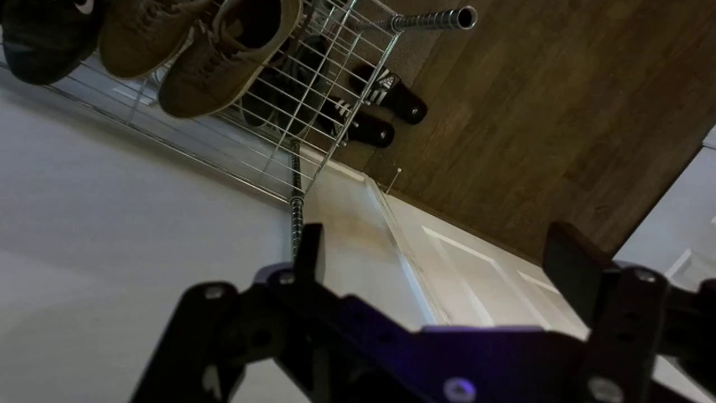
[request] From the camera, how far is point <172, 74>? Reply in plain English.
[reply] Its depth is about 2.3 ft.
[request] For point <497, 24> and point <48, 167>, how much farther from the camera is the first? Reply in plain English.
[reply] Around 2.6 ft deeper.
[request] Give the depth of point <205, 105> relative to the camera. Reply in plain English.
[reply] About 2.3 ft.
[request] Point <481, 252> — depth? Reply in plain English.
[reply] That's 4.0 ft.
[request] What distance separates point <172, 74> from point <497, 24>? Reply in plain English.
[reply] About 3.4 ft, straight-line.
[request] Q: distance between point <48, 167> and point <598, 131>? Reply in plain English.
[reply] ~5.4 ft
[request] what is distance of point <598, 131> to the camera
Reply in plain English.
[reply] Somewhere near 5.0 ft.
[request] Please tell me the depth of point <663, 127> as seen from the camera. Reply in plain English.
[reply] I'd estimate 5.1 ft.
